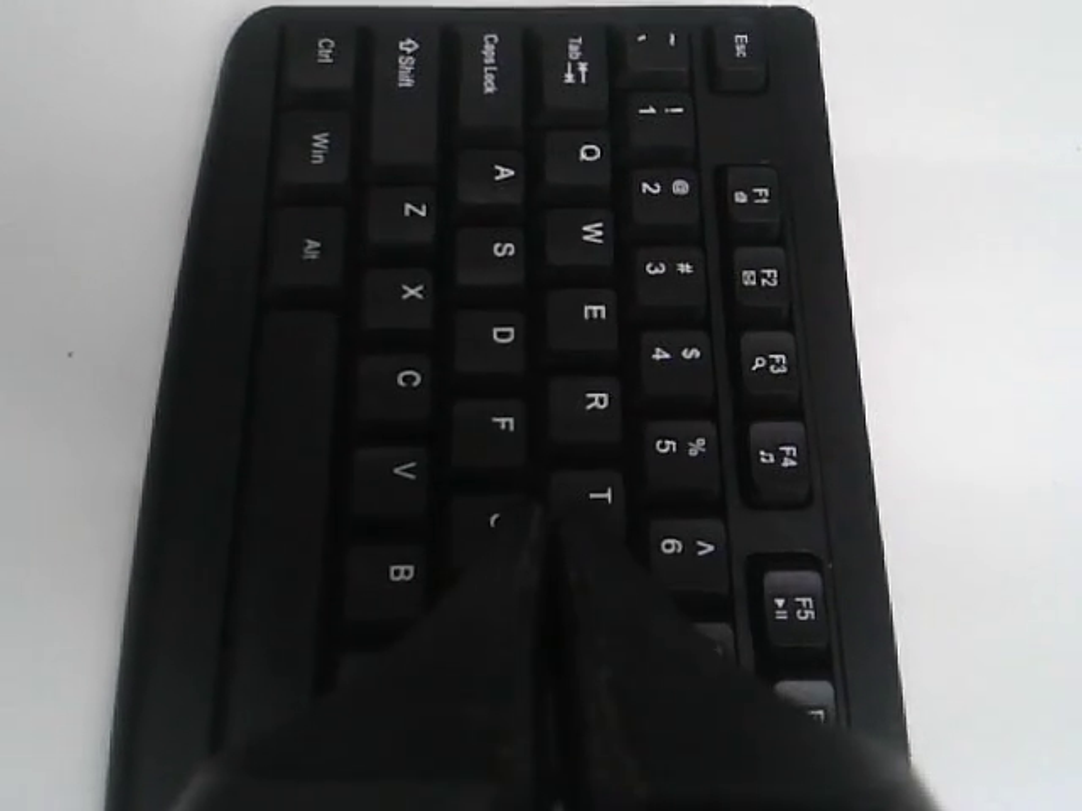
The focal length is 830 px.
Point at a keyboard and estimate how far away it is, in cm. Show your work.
Position in the image: (513, 254)
Opposite edges: (158, 414), (853, 357)
Size in pixels = √((853 - 158)² + (414 - 357)²) = 697 px
Real size ≈ 14.4 cm
Depth = focal length × real size / size in pixels = 830 × 14.4 / 697 = 17.1 cm
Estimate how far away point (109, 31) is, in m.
0.211
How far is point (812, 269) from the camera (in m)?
0.178
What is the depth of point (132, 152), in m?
0.202
